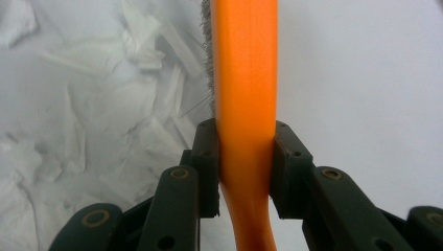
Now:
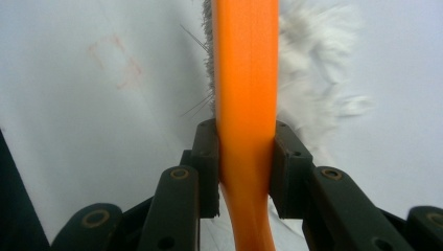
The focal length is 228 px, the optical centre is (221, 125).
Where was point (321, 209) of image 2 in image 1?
on the gripper
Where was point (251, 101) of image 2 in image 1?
moved
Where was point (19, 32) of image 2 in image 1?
out of view
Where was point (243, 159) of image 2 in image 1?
moved
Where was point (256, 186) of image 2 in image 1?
moved
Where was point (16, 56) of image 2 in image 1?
out of view
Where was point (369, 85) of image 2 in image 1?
hidden
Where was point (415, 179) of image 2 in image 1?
hidden
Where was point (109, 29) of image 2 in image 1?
out of view
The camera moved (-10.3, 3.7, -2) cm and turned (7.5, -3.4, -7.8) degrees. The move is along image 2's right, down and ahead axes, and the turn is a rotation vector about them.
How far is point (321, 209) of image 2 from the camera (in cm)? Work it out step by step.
In image 1: it moves with the camera, so can't triangulate
Depth ≈ 6.2 cm
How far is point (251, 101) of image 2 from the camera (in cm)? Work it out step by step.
In image 1: it moved, so can't triangulate
Depth ≈ 8.3 cm
